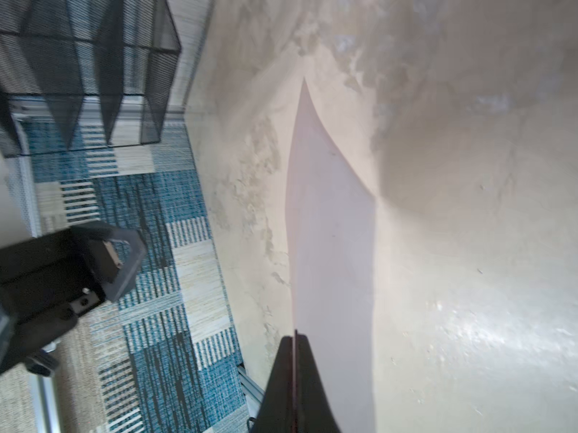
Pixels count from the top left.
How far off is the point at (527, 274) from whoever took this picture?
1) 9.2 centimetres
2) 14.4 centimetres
2) 14.4 centimetres
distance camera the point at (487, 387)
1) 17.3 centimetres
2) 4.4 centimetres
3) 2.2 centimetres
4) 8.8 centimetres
1) 17.3 centimetres
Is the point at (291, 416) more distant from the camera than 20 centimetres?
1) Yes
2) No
2) No
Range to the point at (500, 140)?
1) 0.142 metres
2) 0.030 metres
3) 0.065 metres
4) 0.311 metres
1) 0.142 metres
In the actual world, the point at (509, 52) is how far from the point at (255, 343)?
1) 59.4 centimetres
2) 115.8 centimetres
1) 59.4 centimetres
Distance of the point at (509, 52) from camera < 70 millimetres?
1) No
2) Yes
1) No
